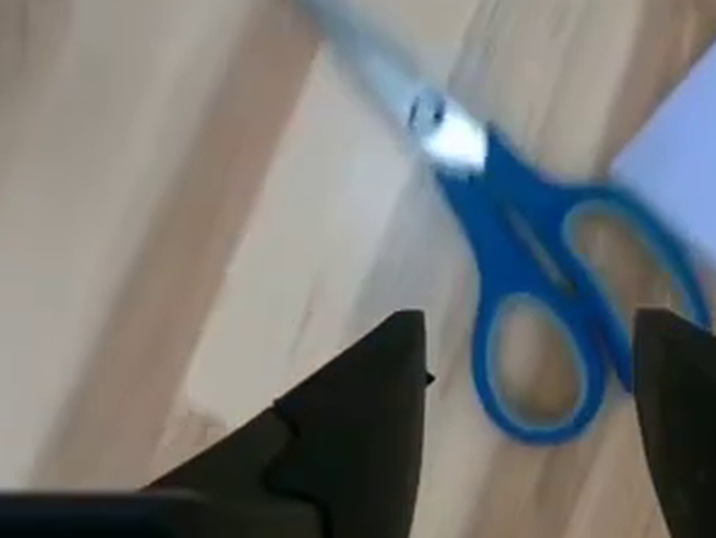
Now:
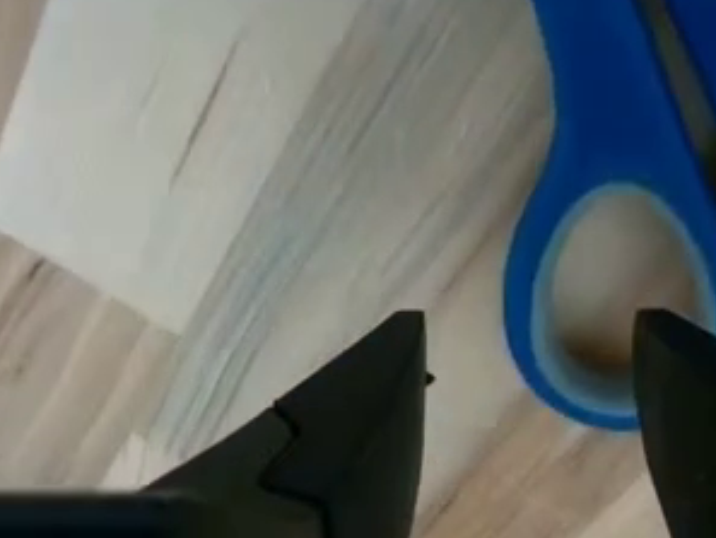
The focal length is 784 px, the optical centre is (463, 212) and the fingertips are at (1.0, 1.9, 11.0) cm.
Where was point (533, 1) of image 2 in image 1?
[455, 224]
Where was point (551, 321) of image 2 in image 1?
[505, 386]
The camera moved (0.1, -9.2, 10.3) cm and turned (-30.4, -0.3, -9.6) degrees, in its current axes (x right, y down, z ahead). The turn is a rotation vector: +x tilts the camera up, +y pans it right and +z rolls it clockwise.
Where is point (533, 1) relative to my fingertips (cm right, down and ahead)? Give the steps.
In image 1: (455, 224)
Lens distortion: small
Without the rotation = (455, 224) rotated by (30.4, 0.3, 9.6) degrees = (495, -231)
Parallax in y = -231 - 1 = -232 px
Pixels from centre = -231 - 212 = -443 px
Depth = (focal length * move down - pixels from centre * move ahead) / parallax = (784 * (-9.2) - (-443) * 10.3) / (-232) = (-7212.8 - (-4562.9)) / (-232) = -2649.9 / (-232) = 11.4 cm
Right of the camera = (x - centre x) * depth / focal length = (533 - 463) * 11.4 / 784 = 1.0 cm
Down from the camera = (y - centre y) * depth / focal length = (1 - 212) * 11.4 / 784 = -3.1 cm
Offset = (right, down, depth) - fingertips = (1.0, -3.1, 11.4) - (1.0, 1.9, 11.0) = (0.0, -5.0, 0.4) cm
Between the fingers? no
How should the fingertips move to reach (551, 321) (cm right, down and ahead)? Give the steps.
In image 1: (505, 386)
Lens distortion: small
Without the rotation = (505, 386) rotated by (30.4, 0.3, 9.6) degrees = (516, -34)
Parallax in y = -34 - 321 = -355 px
Pixels from centre = -34 - 212 = -246 px
Depth = (focal length * move down - pixels from centre * move ahead) / parallax = (784 * (-9.2) - (-246) * 10.3) / (-355) = (-7212.8 - (-2533.8)) / (-355) = -4679 / (-355) = 13.2 cm
Right of the camera = (x - centre x) * depth / focal length = (551 - 463) * 13.2 / 784 = 1.5 cm
Down from the camera = (y - centre y) * depth / focal length = (321 - 212) * 13.2 / 784 = 1.8 cm
Offset = (right, down, depth) - fingertips = (1.5, 1.8, 13.2) - (1.0, 1.9, 11.0) = (0.5, -0.1, 2.2) cm
Between the fingers? no
